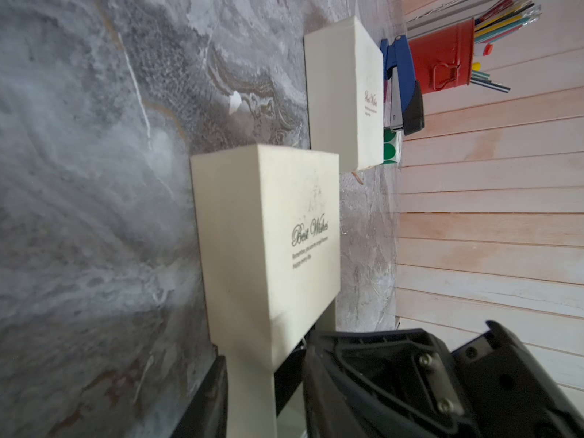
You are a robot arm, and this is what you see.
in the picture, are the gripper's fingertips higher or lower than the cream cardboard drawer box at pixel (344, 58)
Lower.
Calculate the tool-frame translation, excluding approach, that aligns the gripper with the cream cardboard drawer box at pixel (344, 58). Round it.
5 cm right; 11 cm up.
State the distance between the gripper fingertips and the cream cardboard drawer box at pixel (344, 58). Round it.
Approximately 17 cm.
